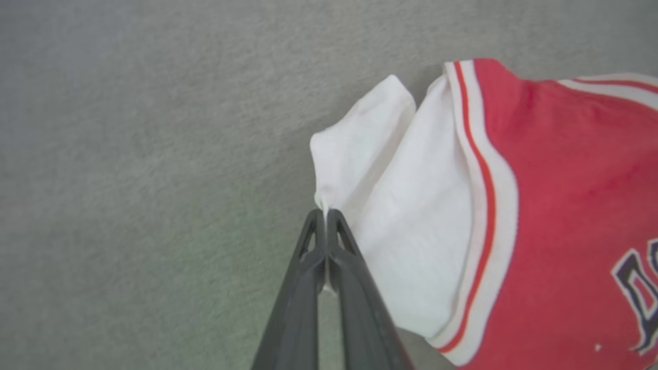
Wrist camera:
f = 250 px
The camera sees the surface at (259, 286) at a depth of 5.3 inches.
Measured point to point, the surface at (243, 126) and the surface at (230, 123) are 0.3 inches apart.
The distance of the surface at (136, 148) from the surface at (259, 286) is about 4.0 inches.
